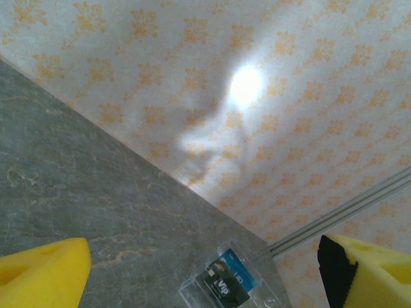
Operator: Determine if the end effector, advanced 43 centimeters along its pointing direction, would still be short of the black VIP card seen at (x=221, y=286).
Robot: No.
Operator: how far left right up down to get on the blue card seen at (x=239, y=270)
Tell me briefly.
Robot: 6.3 centimeters to the right and 32.5 centimeters down, roughly.
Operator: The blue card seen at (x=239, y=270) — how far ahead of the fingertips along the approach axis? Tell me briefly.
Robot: 25.8 centimeters forward.
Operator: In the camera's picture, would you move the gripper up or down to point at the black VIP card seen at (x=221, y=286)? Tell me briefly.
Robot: Shift down, then it points at the black VIP card seen at (x=221, y=286).
